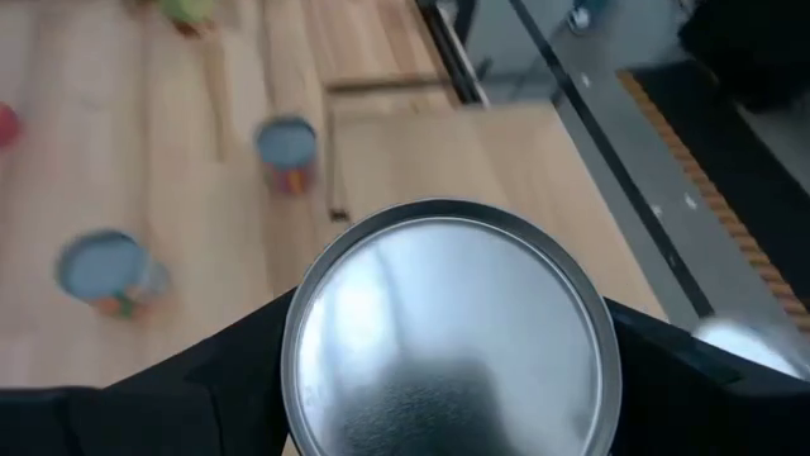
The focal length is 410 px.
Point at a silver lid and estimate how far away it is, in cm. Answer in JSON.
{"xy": [451, 354], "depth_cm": 8.9}
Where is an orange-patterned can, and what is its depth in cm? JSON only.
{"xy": [110, 274], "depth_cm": 34.2}
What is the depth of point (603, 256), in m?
0.299
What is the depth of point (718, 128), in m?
1.918
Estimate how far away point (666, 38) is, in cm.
222.4
